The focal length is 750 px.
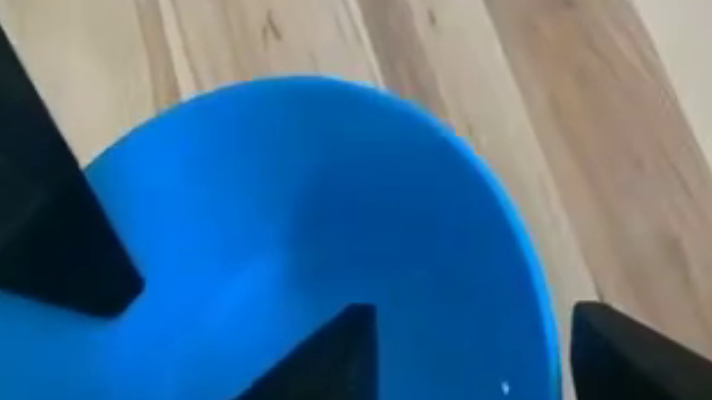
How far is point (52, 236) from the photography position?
0.484 feet

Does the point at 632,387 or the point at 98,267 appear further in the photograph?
the point at 98,267

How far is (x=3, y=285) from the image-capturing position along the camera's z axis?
0.145 meters

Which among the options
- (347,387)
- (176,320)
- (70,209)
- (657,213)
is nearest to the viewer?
(347,387)

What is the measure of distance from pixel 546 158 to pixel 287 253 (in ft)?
0.373

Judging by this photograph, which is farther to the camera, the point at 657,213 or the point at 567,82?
the point at 567,82

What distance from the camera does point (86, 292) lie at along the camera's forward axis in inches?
6.19

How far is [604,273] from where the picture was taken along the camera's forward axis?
224 millimetres

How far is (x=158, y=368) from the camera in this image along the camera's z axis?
167mm

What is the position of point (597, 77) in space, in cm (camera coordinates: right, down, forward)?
(7.7, -3.9, 23.4)

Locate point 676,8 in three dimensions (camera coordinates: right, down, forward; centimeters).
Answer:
(9.9, -5.9, 22.5)

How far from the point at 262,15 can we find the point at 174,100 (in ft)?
0.175

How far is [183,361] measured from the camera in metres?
0.169

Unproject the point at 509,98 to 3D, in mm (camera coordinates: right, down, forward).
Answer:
(52, -34, 248)

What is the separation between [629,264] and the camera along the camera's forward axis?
0.221 m

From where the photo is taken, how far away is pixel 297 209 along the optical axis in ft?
0.495

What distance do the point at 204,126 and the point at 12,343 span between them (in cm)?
5.9

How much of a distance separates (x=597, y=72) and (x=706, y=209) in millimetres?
55

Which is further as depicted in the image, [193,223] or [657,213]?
[657,213]

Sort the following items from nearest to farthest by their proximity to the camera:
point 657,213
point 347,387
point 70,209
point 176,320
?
point 347,387 < point 70,209 < point 176,320 < point 657,213

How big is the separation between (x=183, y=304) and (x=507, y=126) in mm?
128

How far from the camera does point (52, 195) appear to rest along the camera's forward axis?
0.473ft

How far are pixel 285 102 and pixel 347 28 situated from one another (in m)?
0.154
